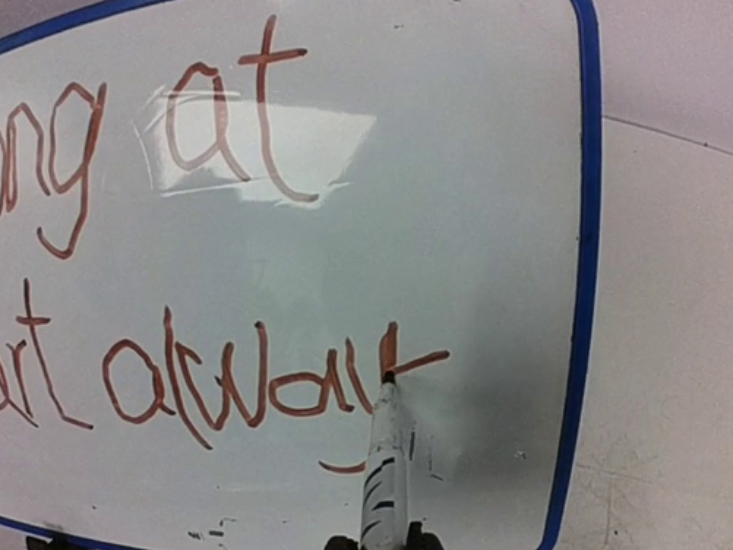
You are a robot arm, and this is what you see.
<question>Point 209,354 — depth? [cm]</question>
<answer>15.0 centimetres.</answer>
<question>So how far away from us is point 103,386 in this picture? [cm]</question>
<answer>15.8 centimetres.</answer>
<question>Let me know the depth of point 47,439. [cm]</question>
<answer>16.9 centimetres.</answer>
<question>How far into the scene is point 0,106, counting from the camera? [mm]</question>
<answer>133 millimetres.</answer>
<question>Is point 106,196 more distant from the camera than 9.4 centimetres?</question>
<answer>Yep.</answer>
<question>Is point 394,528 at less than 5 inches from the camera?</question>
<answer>Yep.</answer>
